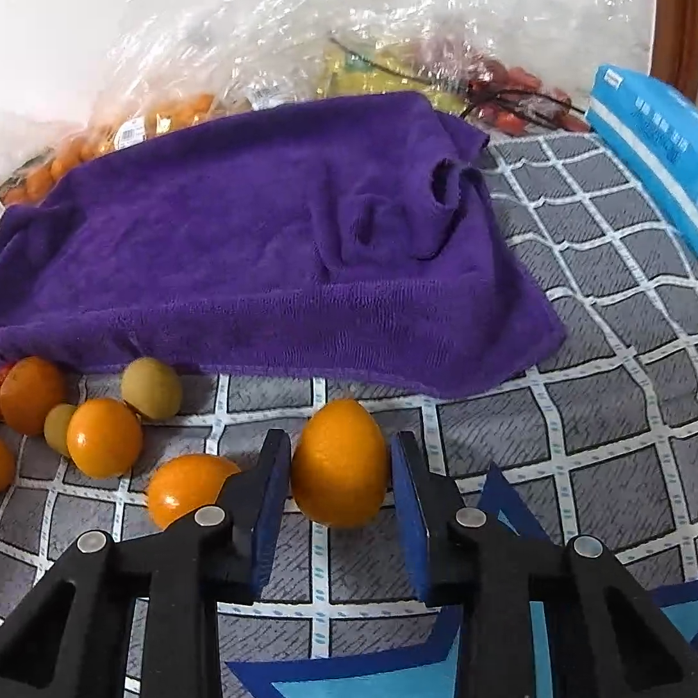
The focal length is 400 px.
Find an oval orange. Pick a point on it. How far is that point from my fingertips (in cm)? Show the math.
Where the fingertips would meet: pixel (344, 451), depth ≈ 12.9 cm
Oval orange: pixel (340, 463), depth ≈ 10.3 cm
Forward = object depth - fingertip depth = 10.3 - 12.9 = -2.6 cm
Right of the fingertips ≈ -0.1 cm
Down from the fingertips ≈ -0.4 cm
Straight-line distance = √(forward² + right² + down²) = √((-2.6)² + (-0.1)² + (-0.4)²) = 2.6 cm
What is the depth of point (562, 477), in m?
0.113
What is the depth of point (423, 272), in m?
0.173
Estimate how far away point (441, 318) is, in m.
0.132
